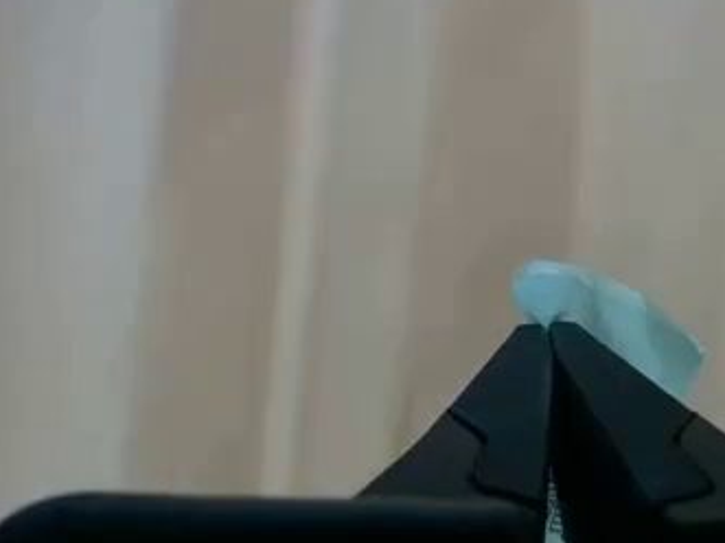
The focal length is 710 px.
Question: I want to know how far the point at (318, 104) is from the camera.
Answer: Roughly 9.3 inches.

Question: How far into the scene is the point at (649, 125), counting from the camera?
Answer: Roughly 8.4 inches.

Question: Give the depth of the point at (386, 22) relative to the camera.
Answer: Roughly 9.2 inches.

